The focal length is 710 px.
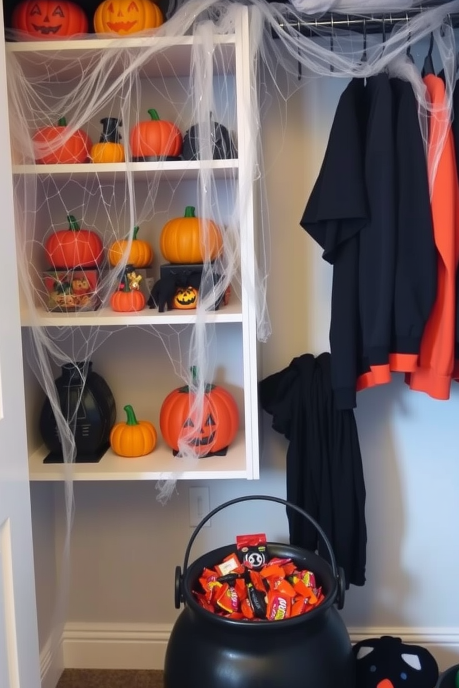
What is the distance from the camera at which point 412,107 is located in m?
1.64

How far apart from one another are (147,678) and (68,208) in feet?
4.64

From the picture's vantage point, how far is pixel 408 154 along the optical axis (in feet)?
5.42

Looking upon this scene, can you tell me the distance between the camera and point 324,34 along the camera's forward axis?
1.74 meters

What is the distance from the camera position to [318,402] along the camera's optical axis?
75.8 inches

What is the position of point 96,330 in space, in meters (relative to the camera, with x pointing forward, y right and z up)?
(1.92, -0.36, 0.04)

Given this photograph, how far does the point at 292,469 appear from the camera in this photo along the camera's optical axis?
194cm

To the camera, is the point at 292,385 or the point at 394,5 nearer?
the point at 394,5

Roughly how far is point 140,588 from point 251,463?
2.43 ft

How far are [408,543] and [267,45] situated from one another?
147 cm

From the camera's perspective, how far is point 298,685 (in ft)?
5.16

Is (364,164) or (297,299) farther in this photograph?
(297,299)

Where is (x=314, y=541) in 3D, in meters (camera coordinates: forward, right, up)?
(1.96, 0.23, -0.54)

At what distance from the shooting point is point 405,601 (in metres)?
2.19

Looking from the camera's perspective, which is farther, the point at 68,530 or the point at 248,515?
the point at 248,515

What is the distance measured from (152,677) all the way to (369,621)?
679mm

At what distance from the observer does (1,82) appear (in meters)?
1.30

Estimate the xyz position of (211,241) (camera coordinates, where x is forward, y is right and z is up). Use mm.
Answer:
(1697, -42, 246)

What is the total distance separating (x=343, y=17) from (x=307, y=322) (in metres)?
0.82

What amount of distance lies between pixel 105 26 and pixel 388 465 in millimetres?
1420

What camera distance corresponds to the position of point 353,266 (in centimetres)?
173
